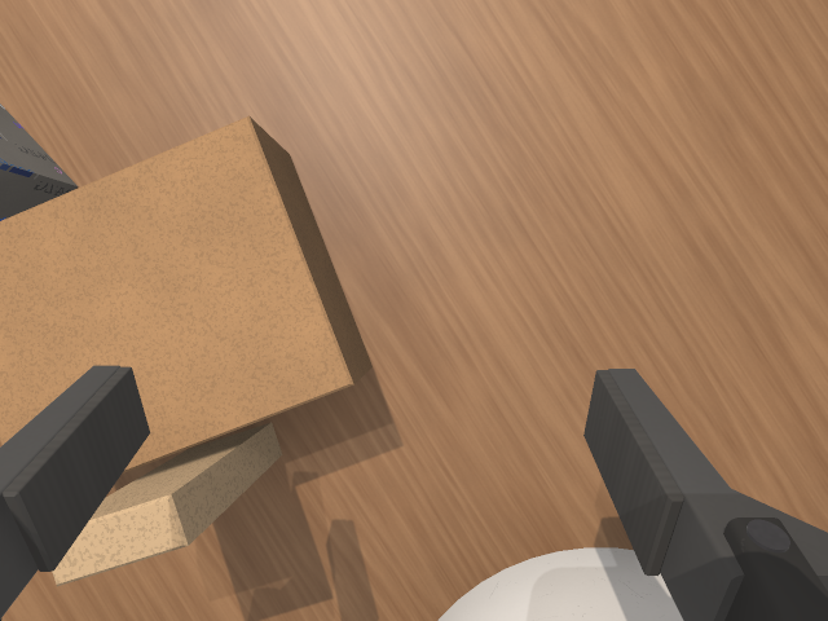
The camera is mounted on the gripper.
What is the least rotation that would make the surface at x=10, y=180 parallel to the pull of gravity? 0 deg.
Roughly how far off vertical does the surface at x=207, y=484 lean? 0 deg.
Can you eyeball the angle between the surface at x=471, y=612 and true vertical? 5 deg.
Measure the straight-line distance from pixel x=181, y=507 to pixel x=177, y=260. 7 centimetres.
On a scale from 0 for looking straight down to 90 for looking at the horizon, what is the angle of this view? 3 deg.
